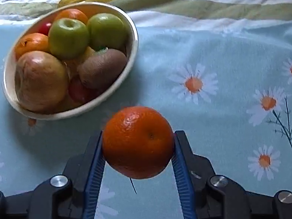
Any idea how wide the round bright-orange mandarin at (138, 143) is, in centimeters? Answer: 3.4 centimeters
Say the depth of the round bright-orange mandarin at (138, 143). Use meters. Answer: 0.101 meters
